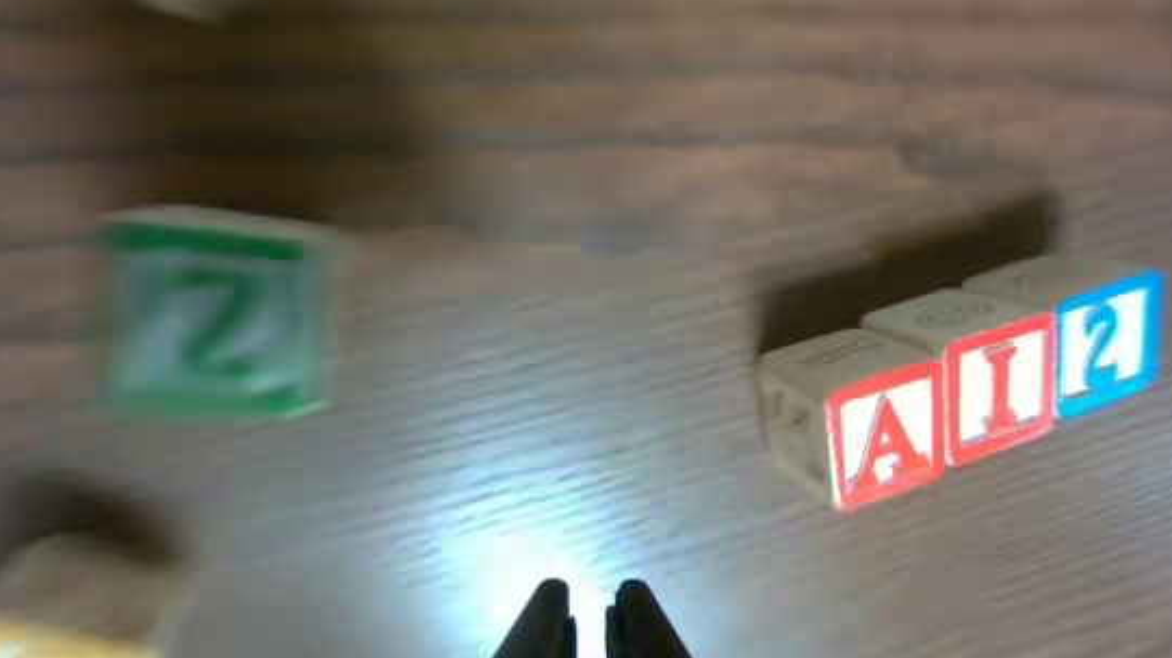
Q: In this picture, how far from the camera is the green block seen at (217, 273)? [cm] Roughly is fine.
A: Approx. 11 cm.
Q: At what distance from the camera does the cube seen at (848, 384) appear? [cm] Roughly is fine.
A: Approx. 15 cm.
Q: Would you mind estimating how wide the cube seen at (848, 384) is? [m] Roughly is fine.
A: Approx. 0.04 m.
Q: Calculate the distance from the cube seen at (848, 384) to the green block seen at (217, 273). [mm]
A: Approx. 120 mm.
